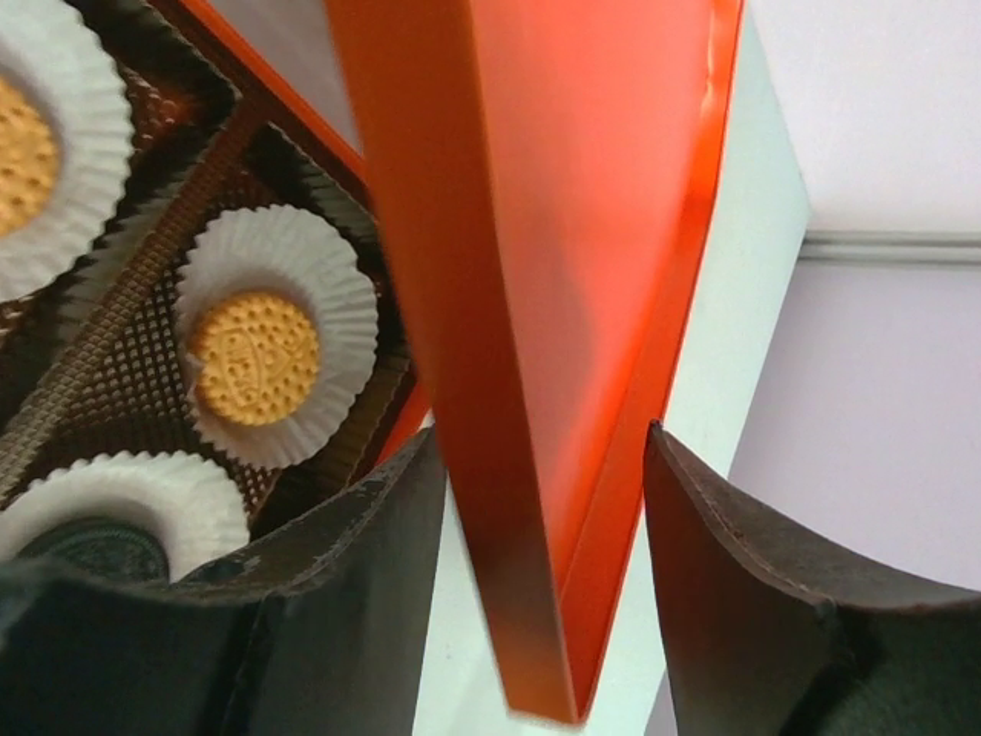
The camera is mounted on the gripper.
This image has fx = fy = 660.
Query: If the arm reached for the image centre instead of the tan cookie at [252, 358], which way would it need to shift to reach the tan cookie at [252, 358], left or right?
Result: Left.
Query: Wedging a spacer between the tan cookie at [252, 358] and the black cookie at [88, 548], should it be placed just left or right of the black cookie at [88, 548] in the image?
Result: Right.
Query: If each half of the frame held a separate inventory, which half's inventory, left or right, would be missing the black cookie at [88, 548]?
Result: Right.
